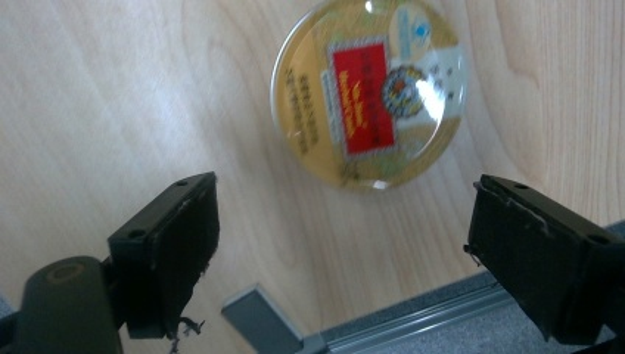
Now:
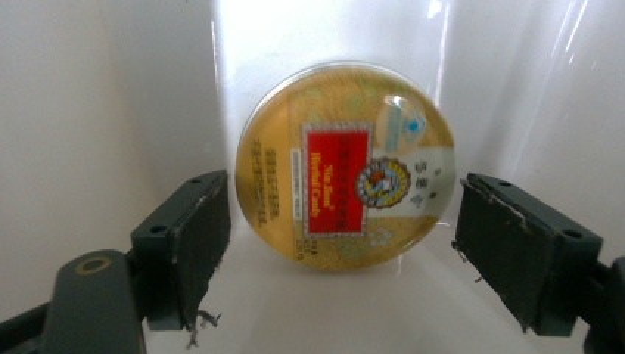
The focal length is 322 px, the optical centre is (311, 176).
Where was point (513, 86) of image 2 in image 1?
out of view
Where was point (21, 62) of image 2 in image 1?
out of view
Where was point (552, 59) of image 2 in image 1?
out of view
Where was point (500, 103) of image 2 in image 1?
out of view
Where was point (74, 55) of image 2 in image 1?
out of view
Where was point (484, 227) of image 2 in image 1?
on the gripper
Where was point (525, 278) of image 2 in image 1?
on the gripper
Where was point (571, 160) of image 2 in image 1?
out of view
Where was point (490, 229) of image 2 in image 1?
on the gripper
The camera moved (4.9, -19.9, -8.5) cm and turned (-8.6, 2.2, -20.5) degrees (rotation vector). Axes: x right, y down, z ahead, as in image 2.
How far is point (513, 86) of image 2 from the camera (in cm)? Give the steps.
Match in image 1: out of view, so can't triangulate
Estimated depth ≈ 11.7 cm
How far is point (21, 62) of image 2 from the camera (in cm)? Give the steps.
Match in image 1: out of view, so can't triangulate
Estimated depth ≈ 10.8 cm
